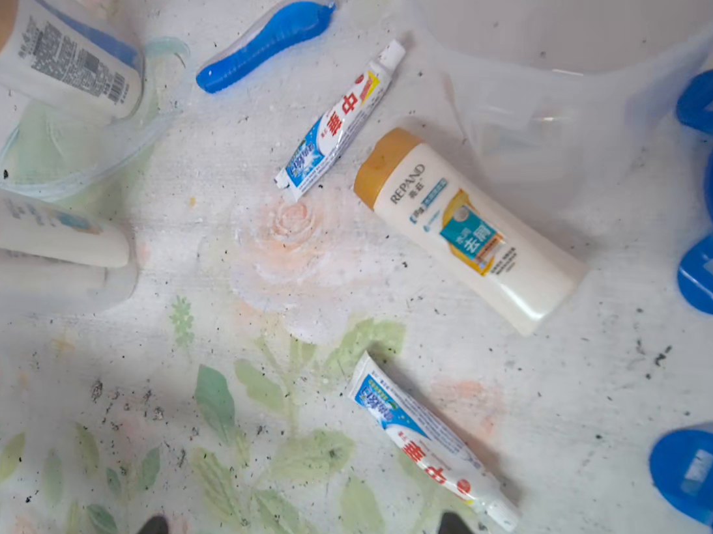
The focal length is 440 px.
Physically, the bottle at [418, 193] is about 118mm in length.
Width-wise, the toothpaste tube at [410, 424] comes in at 24mm.
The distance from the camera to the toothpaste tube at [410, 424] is 230mm.
